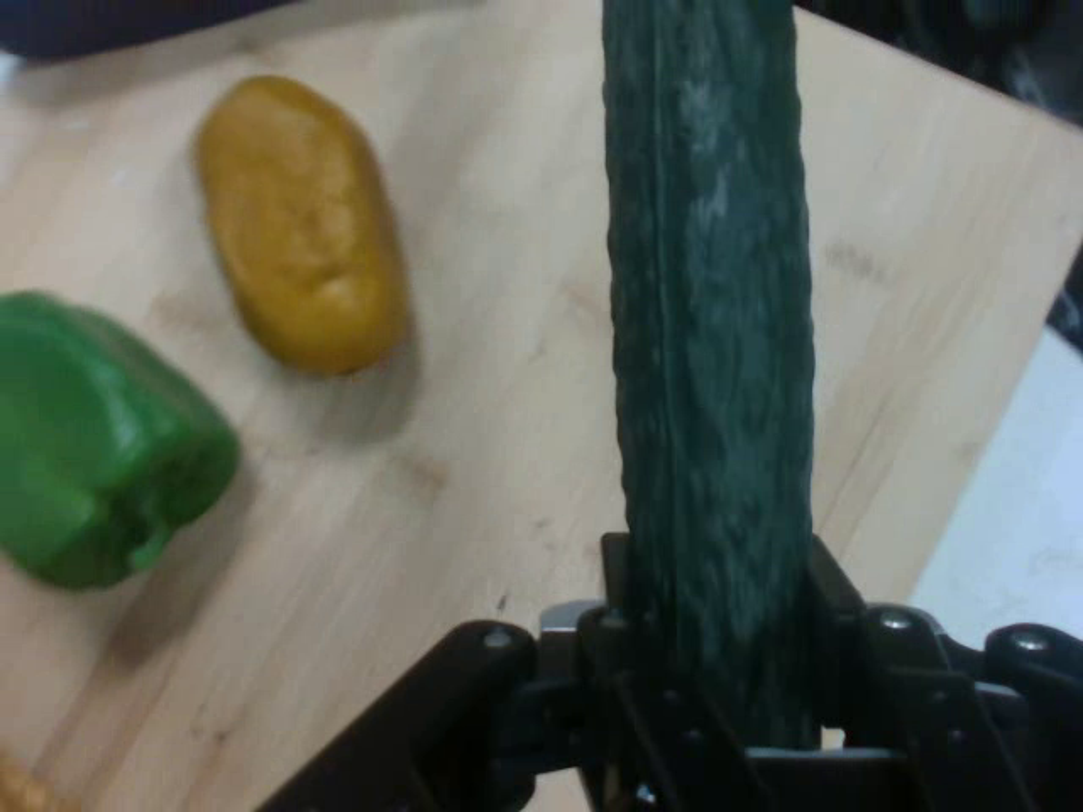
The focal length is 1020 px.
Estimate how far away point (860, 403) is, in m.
0.328
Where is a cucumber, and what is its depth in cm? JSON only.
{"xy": [706, 339], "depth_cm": 14.4}
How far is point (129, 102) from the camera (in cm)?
36.1
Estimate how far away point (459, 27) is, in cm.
35.9
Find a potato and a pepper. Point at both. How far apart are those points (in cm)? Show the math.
Potato: at (302, 224), depth ≈ 29.1 cm
Pepper: at (104, 438), depth ≈ 28.1 cm
Offset in the image plane ≈ 7.9 cm
Depth offset = 29.1 - 28.1 = 1.0 cm
Total distance = sqrt(offset in the image plane^2 + depth offset^2) = sqrt(7.9^2 + 1.0^2) = 8.0 cm
